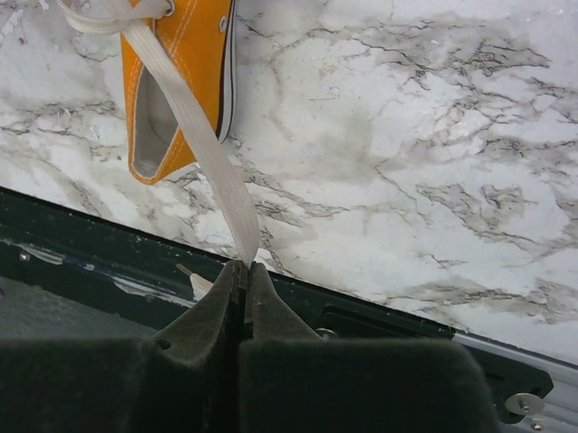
Query: the depth at the spot at pixel (161, 218), in m? Answer in JSON.
Result: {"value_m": 0.345}
Query: From this vantage point, how far off is the spot at pixel (15, 133), in m? Answer in JSON.
Result: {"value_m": 0.329}
Query: please estimate depth for the spot at pixel (265, 292)
[m] Answer in JSON.
Result: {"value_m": 0.106}
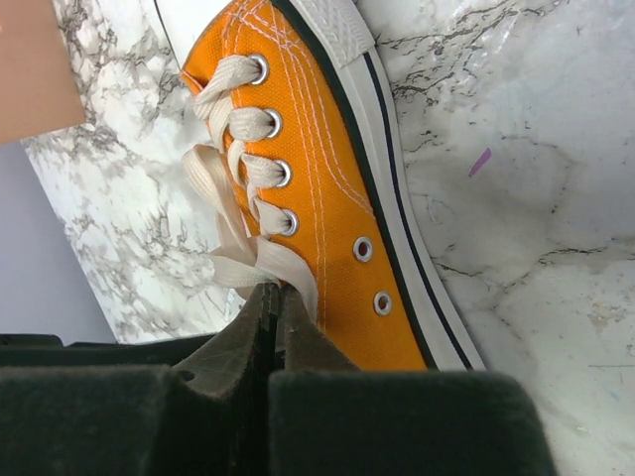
Query: the depth at the spot at pixel (583, 65), in m? Answer in JSON.
Result: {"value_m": 0.117}
Query: From this vantage point, how far off is the spot at pixel (88, 59), in m? Answer in JSON.
Result: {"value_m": 0.326}
Query: please estimate depth for the spot at pixel (381, 30)
[m] Answer in JSON.
Result: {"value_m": 0.151}
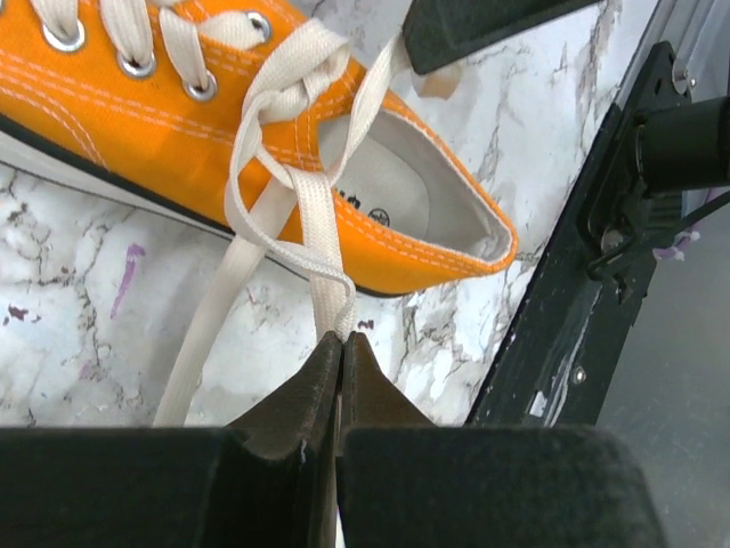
Query: the depth at the spot at pixel (382, 338), in m? Answer in JSON.
Result: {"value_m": 0.241}
Query: From this vantage point, how far off is the spot at pixel (469, 395), in m? Answer in JSON.
Result: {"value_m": 0.280}
Query: please estimate depth for the spot at pixel (310, 344)
[m] Answer in JSON.
Result: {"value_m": 0.217}
